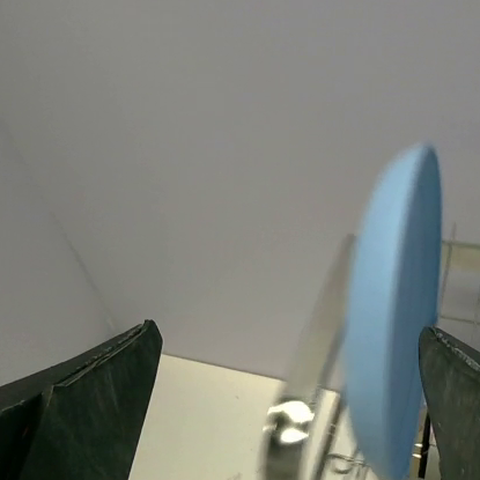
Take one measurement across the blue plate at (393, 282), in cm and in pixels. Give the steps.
True span ≈ 16.7 cm
Opposite edges: (378, 475), (405, 151)
Span in the image = sqrt((405 - 378)^2 + (475 - 151)^2) = 325 px
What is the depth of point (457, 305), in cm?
52.9
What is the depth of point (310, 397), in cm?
23.5
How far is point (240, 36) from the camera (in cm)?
39.4
